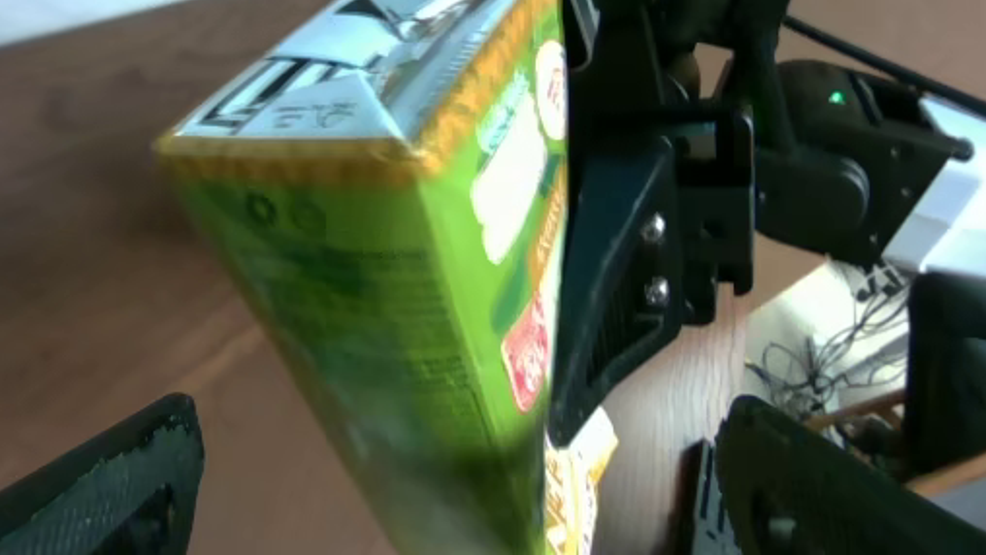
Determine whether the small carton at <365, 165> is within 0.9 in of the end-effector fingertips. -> no
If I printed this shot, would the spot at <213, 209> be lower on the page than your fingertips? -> no
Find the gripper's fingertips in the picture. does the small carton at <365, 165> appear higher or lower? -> higher
